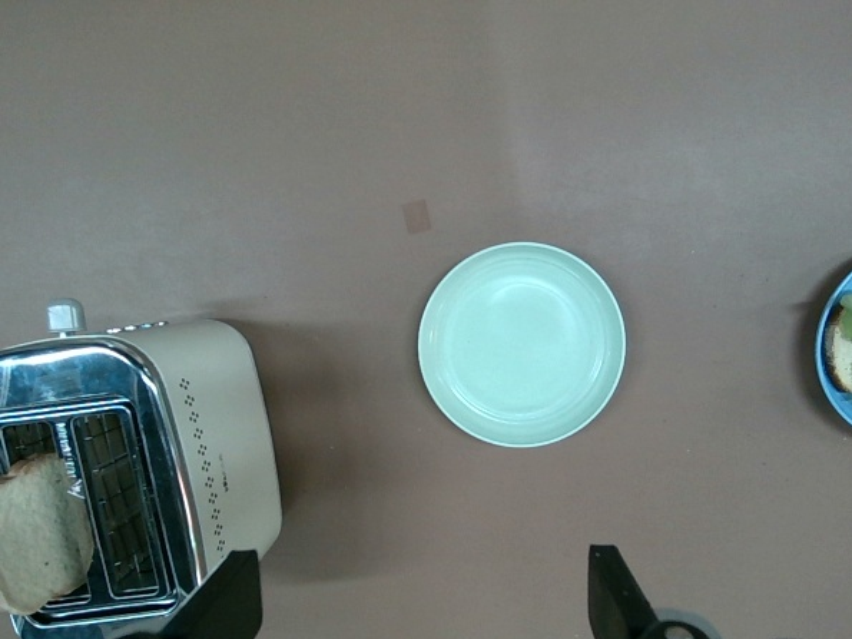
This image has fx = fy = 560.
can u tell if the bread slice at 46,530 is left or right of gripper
left
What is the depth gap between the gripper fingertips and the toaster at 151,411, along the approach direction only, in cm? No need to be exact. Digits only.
22
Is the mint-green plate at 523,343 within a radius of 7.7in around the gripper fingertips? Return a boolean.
false
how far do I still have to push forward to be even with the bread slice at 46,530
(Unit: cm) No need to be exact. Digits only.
22
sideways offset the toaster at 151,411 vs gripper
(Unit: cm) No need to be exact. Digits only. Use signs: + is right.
-21
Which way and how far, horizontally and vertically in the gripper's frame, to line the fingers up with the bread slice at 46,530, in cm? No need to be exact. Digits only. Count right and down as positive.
(-29, 9)
